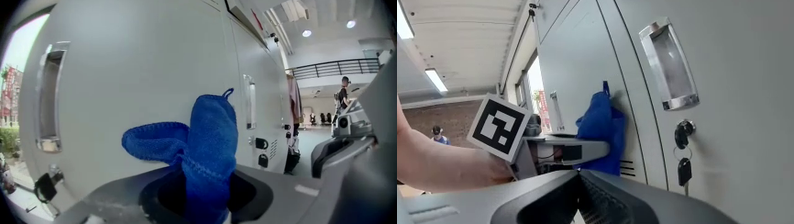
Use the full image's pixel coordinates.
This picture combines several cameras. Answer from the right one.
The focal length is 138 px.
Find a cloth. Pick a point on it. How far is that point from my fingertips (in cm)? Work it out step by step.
Where the fingertips would meet: at (570, 166), depth ≈ 10.7 cm
Cloth: at (600, 126), depth ≈ 19.6 cm
Forward = object depth - fingertip depth = 19.6 - 10.7 = 8.9 cm
Right of the fingertips ≈ 3.7 cm
Down from the fingertips ≈ -1.6 cm
Total distance = sqrt(forward^2 + right^2 + down^2) = sqrt(8.9^2 + 3.7^2 + (-1.6)^2) = 9.8 cm
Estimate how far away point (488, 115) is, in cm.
15.0
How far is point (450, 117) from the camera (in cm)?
346.0
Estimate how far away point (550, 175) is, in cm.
9.1
